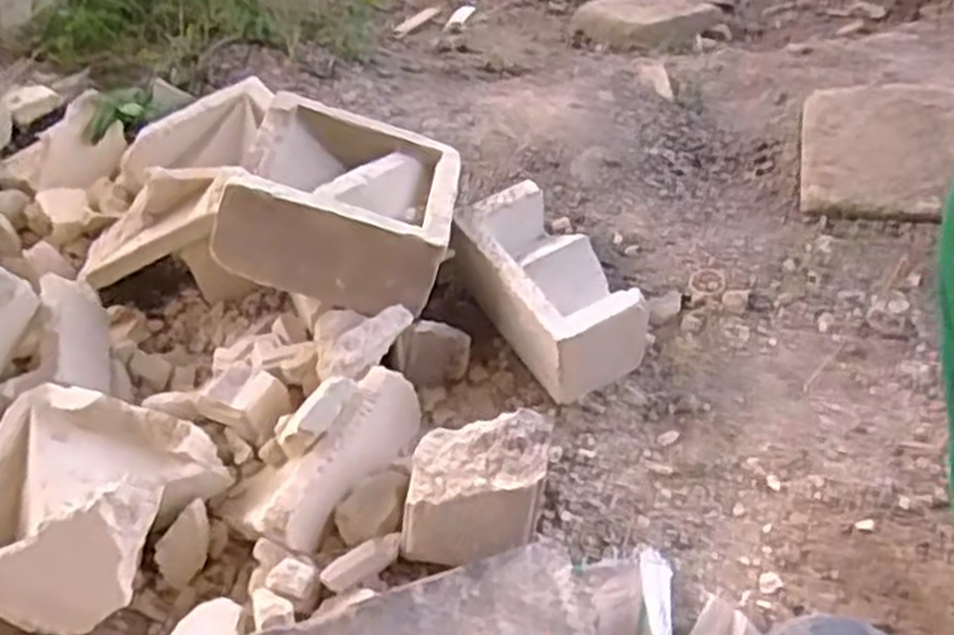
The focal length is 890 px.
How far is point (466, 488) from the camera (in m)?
0.684
